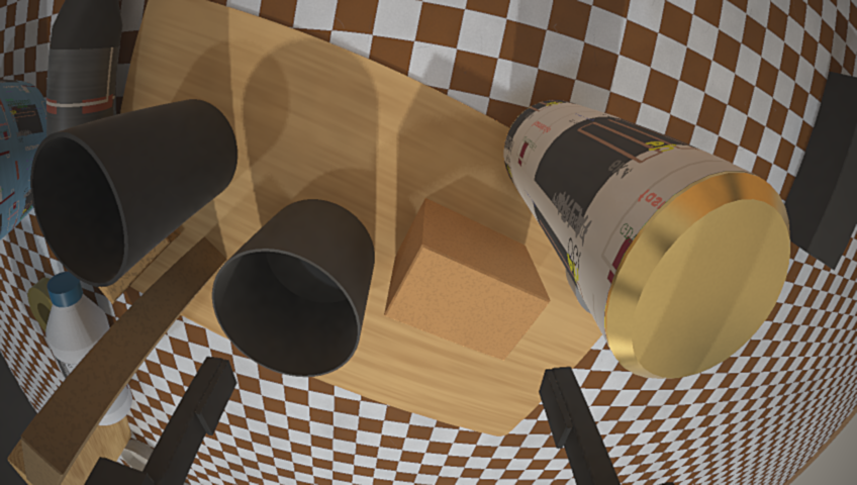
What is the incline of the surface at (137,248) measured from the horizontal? 89°.
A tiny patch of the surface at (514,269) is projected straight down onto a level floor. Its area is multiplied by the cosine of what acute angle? 90°.
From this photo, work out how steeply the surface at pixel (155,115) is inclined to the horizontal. 89°.
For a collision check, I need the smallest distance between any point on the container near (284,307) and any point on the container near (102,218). 2.9 cm.
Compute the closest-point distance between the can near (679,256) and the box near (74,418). 17.2 cm.
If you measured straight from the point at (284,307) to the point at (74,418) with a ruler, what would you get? 13.2 cm.
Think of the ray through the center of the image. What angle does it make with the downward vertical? 26°.
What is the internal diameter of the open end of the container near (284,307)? 6.8 cm.
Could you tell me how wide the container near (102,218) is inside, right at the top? 6.0 cm.
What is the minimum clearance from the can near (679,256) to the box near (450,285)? 2.6 cm.
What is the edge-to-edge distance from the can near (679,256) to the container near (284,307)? 7.8 cm.
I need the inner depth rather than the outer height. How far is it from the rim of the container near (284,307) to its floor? 6.0 cm.
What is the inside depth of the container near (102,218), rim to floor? 9.2 cm.
